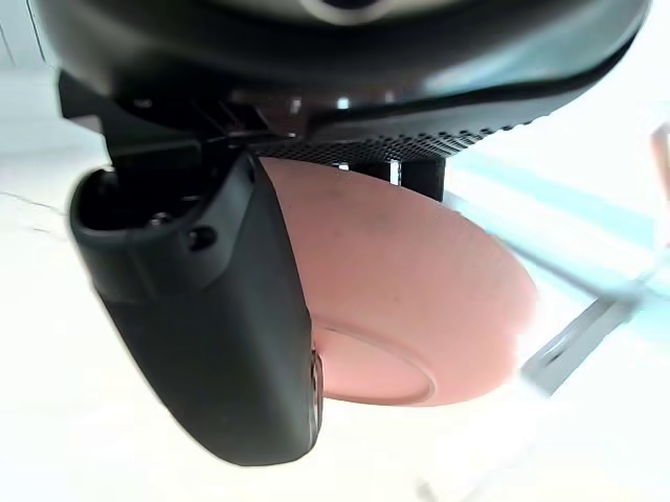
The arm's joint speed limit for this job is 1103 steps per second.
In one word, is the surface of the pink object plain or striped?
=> Plain
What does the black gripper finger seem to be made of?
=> It seems to be made of black plastic.
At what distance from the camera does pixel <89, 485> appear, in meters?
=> 0.375 metres
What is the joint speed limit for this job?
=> The joint speed limit is 1103 steps per second.
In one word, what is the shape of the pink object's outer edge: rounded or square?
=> Rounded
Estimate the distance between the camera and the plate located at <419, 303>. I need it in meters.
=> 0.089 metres
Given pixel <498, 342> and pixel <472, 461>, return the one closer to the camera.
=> pixel <498, 342>
